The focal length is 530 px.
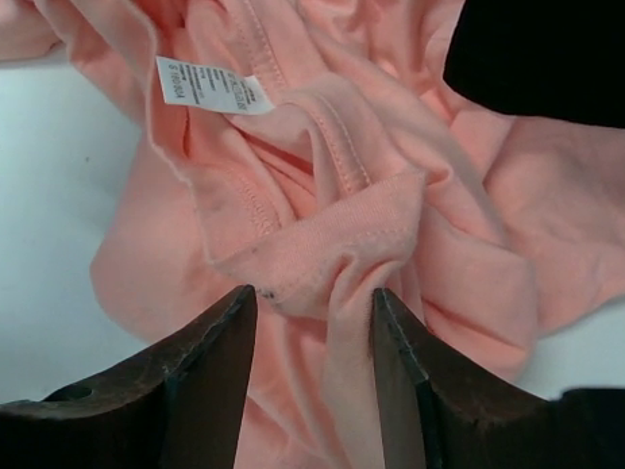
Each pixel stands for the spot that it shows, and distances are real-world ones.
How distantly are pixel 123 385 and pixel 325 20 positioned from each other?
211 mm

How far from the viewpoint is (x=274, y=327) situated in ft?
0.607

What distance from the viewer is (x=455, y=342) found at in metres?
0.195

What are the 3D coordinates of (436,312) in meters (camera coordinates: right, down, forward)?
(0.047, 0.029, 0.197)

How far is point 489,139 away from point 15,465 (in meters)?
0.197

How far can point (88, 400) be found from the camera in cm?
7.2

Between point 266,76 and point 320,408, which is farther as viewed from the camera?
point 266,76

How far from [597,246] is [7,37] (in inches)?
12.54

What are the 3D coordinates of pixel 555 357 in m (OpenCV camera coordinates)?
(0.104, 0.052, 0.221)

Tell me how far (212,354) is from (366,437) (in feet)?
0.296

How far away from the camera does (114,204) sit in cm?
27.7

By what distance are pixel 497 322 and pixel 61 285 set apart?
20.7 cm

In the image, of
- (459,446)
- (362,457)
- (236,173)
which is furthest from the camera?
(236,173)

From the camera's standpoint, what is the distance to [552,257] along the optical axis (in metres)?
0.216

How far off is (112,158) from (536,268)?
0.218 metres

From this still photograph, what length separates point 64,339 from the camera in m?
0.258

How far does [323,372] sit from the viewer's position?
169 mm

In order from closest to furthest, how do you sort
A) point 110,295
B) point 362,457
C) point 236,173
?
point 362,457, point 236,173, point 110,295

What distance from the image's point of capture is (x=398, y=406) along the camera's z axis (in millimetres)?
92

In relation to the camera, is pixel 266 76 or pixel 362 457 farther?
pixel 266 76

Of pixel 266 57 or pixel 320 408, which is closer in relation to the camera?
pixel 320 408

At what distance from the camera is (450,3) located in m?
0.242

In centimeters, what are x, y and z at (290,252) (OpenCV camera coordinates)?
(-0.7, 0.6, 16.9)
